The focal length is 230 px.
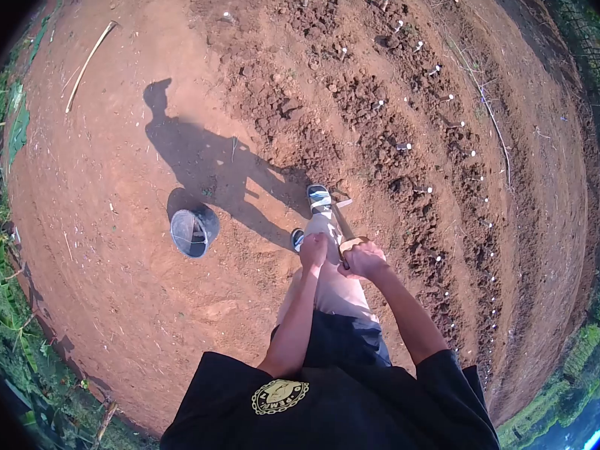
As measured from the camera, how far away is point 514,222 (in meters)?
1.35

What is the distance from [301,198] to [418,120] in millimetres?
844

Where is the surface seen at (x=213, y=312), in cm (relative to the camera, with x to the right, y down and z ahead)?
(-71.2, 70.6, 167.7)

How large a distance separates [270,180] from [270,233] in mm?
312

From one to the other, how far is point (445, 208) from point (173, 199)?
1866 millimetres

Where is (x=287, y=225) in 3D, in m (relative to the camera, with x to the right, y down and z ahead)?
(-0.074, 0.004, 1.340)

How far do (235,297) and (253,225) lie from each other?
2.387 feet

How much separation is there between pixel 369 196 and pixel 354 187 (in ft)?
0.34

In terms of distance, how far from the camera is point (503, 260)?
1.39 meters

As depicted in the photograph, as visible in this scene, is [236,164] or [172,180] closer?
[236,164]

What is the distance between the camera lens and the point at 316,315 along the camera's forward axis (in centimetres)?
53.7

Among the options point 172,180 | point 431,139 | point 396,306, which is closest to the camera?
point 396,306

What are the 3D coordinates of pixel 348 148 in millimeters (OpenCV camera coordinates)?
(262, -422, 1204)

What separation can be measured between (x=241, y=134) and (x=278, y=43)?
0.60 metres

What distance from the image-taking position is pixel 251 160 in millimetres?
1242

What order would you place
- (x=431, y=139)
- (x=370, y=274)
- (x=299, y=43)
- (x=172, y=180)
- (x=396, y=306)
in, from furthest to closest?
(x=172, y=180), (x=431, y=139), (x=299, y=43), (x=370, y=274), (x=396, y=306)

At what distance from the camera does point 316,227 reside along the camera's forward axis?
26.60 inches

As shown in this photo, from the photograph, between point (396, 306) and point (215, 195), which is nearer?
point (396, 306)

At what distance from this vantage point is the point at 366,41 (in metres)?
1.00

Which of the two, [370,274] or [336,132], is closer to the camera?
[370,274]

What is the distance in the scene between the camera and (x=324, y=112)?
3.779 feet

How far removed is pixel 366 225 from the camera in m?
1.32

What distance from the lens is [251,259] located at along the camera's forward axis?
1465 mm
